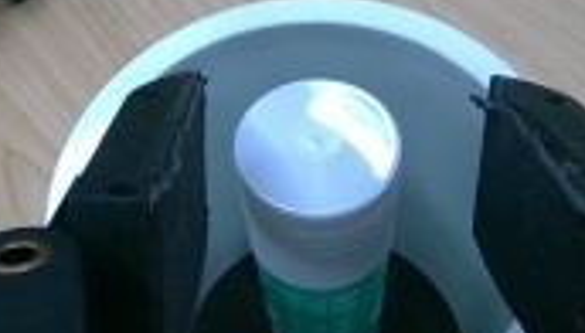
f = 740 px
**I'd like the distance from the camera to the spot at pixel (x=290, y=212).**
In camera coordinates, the spot at pixel (x=290, y=212) has a depth of 10.8 cm.

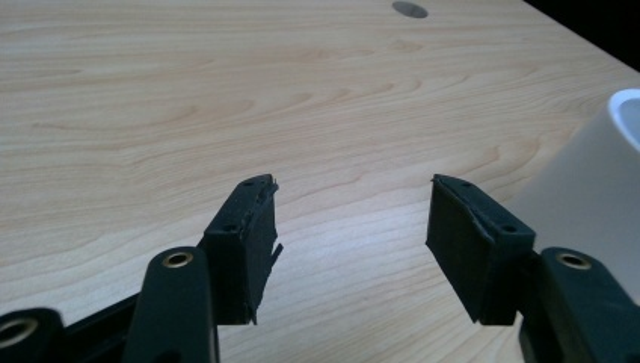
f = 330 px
**I'd like the distance from the camera to the spot at pixel (x=566, y=239).**
In camera coordinates, the spot at pixel (x=566, y=239) has a depth of 16.8 cm.

